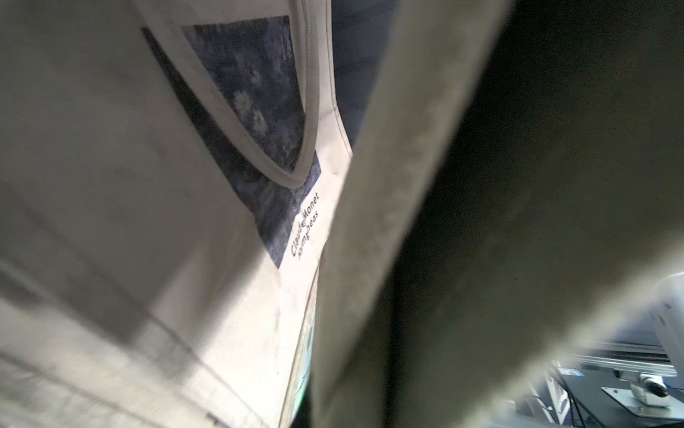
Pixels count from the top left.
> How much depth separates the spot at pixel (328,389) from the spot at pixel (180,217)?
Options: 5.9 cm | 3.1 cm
5.9 cm
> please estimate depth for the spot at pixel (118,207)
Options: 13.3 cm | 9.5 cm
9.5 cm
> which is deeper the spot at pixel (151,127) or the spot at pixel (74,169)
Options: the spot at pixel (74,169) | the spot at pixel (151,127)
the spot at pixel (151,127)
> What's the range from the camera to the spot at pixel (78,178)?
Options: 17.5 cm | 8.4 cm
8.4 cm
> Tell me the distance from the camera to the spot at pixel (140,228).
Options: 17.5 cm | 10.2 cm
10.2 cm
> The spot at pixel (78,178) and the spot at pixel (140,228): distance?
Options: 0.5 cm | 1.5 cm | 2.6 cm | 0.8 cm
2.6 cm
